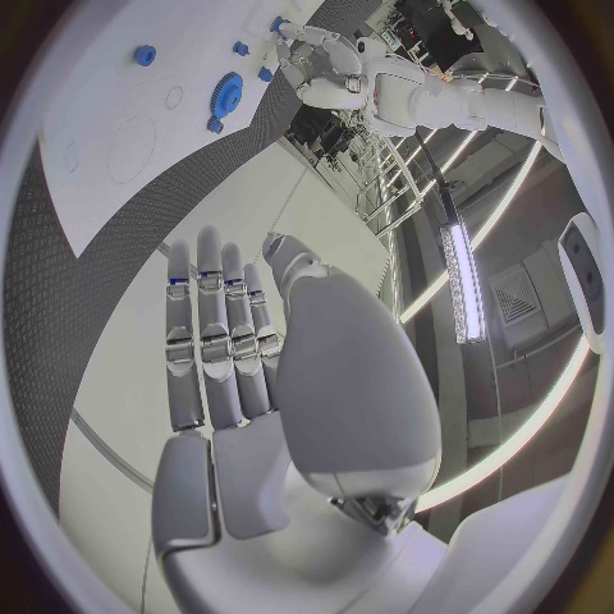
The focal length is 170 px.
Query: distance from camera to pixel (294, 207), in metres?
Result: Relative to the camera, pixel (294, 207) sits at a depth of 1.293 metres.
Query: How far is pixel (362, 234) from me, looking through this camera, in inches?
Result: The distance from the camera to pixel (362, 234) is 55.8 inches.
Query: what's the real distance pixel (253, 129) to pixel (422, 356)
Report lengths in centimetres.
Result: Between pixel (253, 129) and pixel (422, 356), the distance is 283.5 centimetres.
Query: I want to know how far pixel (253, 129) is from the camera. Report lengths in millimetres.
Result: Pixel (253, 129) sits 366 millimetres from the camera.
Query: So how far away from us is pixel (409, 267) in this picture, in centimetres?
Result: The distance from the camera to pixel (409, 267) is 268.0 centimetres.
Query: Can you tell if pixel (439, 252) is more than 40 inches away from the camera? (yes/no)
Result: Yes.
